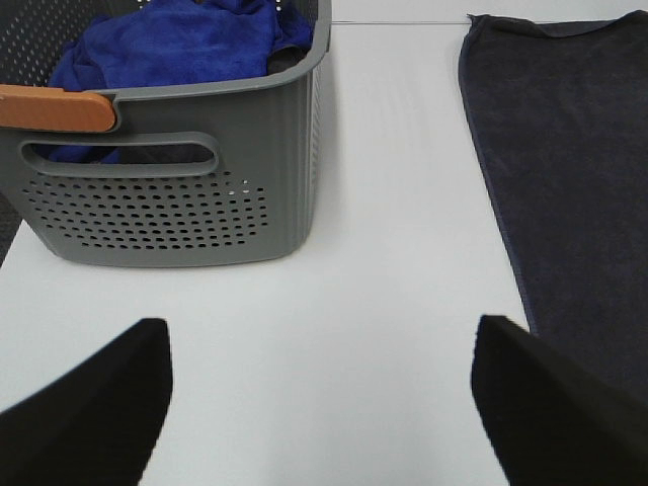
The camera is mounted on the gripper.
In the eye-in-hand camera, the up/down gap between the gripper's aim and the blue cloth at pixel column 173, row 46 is 0.059 m up.
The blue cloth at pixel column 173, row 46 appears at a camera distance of 0.463 m.
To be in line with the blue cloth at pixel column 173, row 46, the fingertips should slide 0.131 m left.
